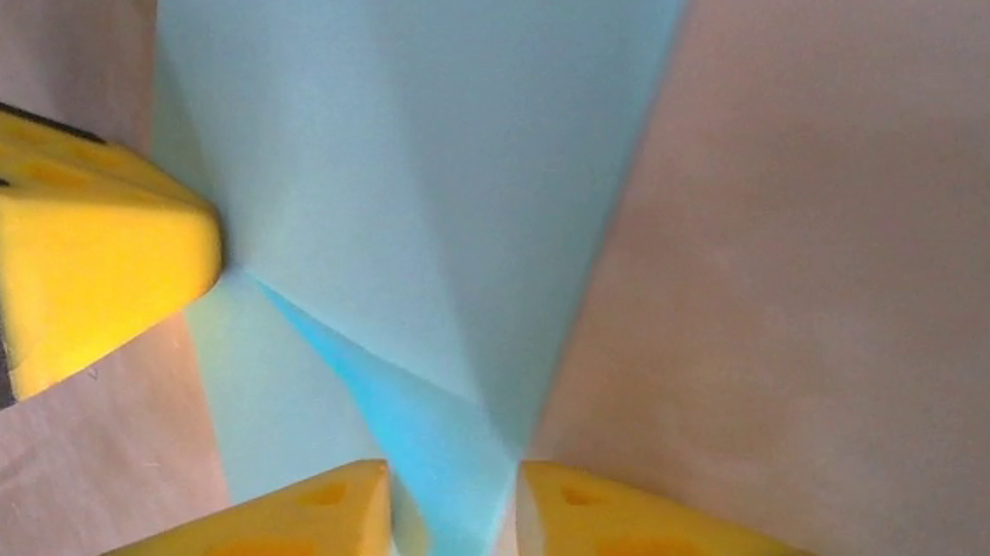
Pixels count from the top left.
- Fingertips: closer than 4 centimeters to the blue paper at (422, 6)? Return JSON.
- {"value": false}
